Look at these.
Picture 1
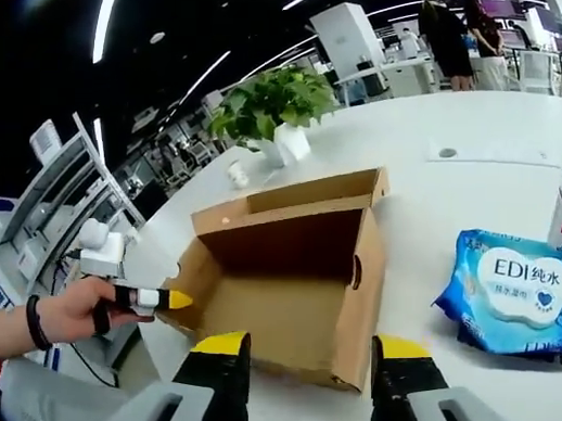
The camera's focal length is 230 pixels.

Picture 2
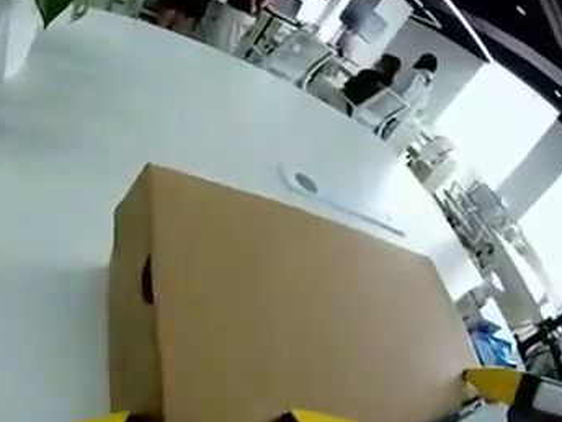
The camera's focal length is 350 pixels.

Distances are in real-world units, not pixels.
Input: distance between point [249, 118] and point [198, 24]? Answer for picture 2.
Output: About 241.0 centimetres
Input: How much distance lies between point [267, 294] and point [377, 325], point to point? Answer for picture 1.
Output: About 16.2 centimetres
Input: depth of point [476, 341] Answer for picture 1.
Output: About 10.6 centimetres
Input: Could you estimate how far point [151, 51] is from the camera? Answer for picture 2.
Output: About 59.9 centimetres
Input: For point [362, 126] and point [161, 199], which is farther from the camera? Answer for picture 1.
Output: Point [161, 199]
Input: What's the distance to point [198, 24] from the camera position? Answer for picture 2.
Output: About 247.6 centimetres
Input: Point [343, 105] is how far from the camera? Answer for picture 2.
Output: About 307.2 centimetres
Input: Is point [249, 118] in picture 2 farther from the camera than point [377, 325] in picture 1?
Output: Yes
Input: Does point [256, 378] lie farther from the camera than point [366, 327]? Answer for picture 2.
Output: No
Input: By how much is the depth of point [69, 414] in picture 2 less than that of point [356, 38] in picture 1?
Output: 375.4 centimetres
